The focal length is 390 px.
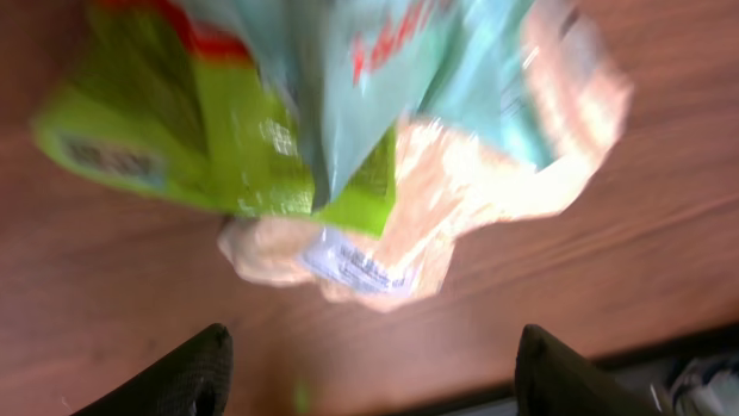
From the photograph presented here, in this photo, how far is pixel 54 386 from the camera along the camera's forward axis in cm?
29.6

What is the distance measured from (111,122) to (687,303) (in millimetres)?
485

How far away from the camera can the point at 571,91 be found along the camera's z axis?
196 millimetres

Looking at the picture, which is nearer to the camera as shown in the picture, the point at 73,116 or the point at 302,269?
the point at 73,116

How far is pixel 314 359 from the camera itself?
0.33 meters

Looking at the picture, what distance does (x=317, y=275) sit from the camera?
0.762ft

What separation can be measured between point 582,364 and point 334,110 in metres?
0.08

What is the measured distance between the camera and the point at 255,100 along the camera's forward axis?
142 millimetres

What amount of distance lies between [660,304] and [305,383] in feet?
1.13

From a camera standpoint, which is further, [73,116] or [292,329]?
[292,329]

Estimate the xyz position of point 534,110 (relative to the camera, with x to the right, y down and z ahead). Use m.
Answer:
(0.076, -0.045, 0.177)

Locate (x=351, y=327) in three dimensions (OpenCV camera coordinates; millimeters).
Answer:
(-15, 95, 309)

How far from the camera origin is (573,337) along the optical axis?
38.0cm

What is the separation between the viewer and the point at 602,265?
0.31m

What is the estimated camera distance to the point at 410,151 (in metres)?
0.18

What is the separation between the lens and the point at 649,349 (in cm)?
42.0

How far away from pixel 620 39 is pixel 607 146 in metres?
0.05

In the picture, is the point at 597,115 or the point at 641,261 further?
the point at 641,261

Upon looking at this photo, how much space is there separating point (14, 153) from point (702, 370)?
0.61 metres

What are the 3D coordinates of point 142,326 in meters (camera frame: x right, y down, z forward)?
(-0.160, 0.083, 0.270)

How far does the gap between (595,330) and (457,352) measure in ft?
0.47

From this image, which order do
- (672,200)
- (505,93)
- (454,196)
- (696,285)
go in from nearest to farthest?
1. (505,93)
2. (454,196)
3. (672,200)
4. (696,285)

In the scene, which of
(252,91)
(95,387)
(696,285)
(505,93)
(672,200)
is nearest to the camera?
(252,91)
